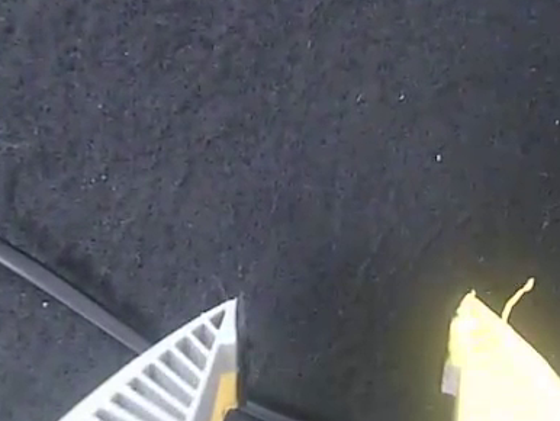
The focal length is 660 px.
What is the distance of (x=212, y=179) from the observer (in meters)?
0.16

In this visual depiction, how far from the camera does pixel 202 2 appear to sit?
164 mm

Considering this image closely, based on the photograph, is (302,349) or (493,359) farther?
(302,349)

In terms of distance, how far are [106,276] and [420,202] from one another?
7.7cm

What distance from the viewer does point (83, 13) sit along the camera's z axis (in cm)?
16.1

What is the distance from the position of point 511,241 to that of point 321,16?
74mm

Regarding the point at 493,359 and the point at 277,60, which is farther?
the point at 277,60

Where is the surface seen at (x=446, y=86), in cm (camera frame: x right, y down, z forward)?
(4.2, -3.1, 16.7)

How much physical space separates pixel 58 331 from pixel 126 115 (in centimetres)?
5.3

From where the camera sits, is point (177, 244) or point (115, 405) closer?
point (115, 405)

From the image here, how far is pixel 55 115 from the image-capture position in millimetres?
158

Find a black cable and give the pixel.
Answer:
(54, 289)

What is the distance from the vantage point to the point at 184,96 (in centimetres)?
16.1

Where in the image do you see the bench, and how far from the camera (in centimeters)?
(372, 63), 16.6 centimeters

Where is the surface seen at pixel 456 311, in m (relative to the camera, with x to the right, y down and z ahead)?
(0.044, 0.025, 0.161)

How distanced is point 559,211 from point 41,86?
131 millimetres

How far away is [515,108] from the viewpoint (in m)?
0.17

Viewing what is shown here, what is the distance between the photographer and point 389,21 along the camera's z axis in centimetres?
16.7

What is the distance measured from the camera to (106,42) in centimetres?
16.1
